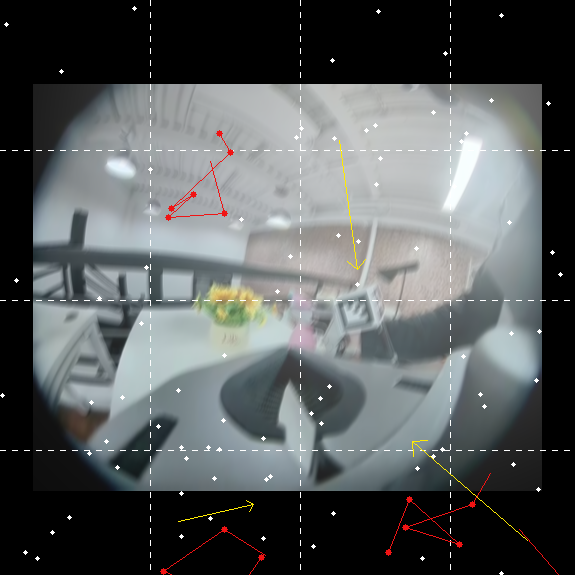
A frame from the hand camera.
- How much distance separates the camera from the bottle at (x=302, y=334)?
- 0.29 m
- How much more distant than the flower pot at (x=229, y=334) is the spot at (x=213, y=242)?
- 3.76 m
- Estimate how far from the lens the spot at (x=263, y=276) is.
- 0.84 m
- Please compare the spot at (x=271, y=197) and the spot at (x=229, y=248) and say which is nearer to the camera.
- The spot at (x=271, y=197)
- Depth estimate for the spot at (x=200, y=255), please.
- 3.87 m
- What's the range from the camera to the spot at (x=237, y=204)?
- 3.22 m
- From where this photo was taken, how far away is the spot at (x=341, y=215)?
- 2.88 m
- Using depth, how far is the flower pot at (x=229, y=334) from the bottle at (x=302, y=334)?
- 0.21 m
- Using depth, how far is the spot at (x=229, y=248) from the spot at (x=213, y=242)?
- 0.71 m
